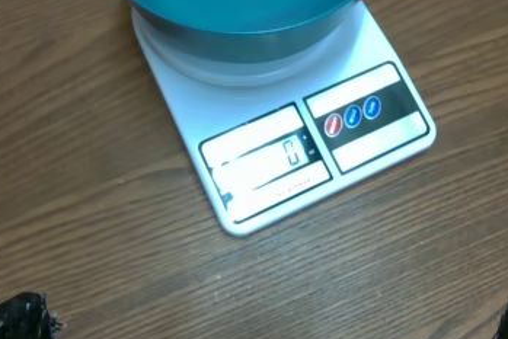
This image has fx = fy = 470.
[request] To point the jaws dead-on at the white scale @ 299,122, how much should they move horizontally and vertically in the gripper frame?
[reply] Right 1.1 cm, then down 4.2 cm
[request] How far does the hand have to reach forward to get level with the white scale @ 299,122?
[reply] 20.7 cm
